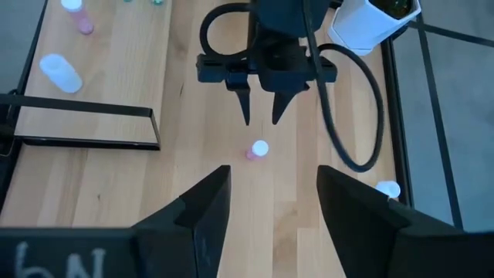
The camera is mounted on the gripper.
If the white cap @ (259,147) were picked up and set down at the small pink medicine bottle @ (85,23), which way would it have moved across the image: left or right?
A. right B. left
B.

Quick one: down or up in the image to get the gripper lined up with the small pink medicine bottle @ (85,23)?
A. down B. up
B.

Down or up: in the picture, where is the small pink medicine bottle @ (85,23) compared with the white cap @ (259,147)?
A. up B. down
A.

